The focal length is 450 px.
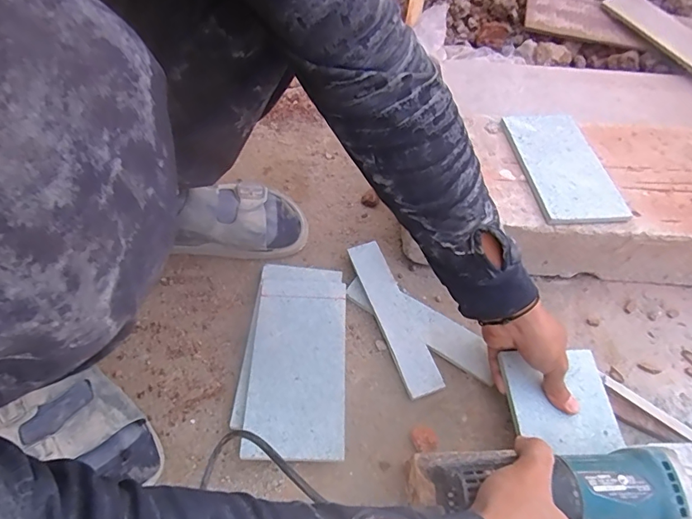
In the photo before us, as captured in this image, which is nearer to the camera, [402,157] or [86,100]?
[86,100]

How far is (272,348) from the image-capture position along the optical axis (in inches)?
19.01

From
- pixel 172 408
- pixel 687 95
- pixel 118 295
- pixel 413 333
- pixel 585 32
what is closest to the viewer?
pixel 118 295

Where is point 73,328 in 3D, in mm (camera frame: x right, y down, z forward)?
(-85, 22, 138)

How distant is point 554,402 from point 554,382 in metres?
0.024

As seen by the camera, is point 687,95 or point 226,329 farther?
point 687,95

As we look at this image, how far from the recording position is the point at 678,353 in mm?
542

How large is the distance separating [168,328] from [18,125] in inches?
17.21

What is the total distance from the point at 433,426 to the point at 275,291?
23.2 centimetres

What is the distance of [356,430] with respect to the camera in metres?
0.466

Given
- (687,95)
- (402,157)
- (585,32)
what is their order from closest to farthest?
(402,157) < (687,95) < (585,32)

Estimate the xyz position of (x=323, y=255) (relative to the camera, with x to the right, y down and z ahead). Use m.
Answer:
(-0.031, -0.004, 0.595)

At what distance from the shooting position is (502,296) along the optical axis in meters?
0.386

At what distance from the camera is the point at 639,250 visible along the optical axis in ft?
1.765

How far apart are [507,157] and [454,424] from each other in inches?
13.28

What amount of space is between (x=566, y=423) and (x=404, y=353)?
0.564 ft

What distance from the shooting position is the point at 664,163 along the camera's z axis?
1.919ft

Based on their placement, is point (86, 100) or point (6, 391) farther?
point (6, 391)

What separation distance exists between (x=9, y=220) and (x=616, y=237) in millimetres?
572

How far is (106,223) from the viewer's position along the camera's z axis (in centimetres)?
13.1

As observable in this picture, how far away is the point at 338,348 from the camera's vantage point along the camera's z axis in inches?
19.30

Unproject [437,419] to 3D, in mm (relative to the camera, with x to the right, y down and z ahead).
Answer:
(98, 173, 478)

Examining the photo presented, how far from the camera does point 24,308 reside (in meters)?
0.124
